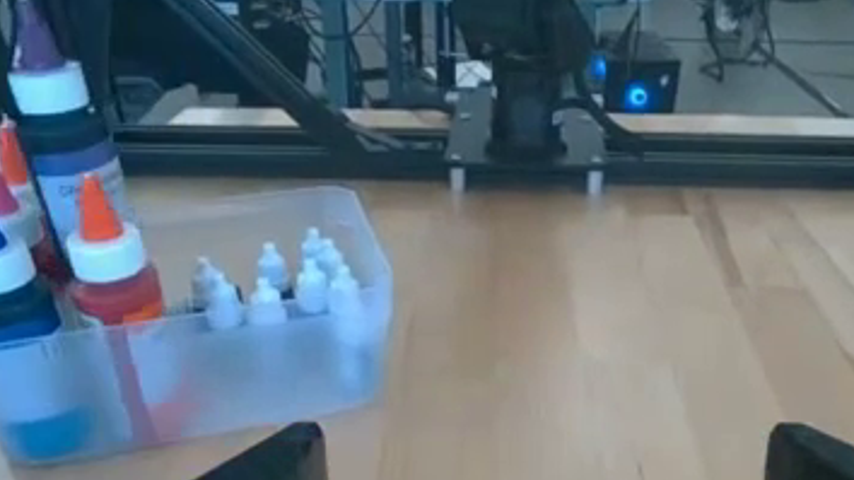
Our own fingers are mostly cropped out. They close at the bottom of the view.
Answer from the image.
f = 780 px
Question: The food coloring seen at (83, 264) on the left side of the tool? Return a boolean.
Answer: True

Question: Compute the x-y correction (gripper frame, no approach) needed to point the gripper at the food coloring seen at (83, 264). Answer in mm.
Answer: Left: 174 millimeters / down: 28 millimeters.

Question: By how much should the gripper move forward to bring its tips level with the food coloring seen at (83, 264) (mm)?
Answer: 207 millimeters.

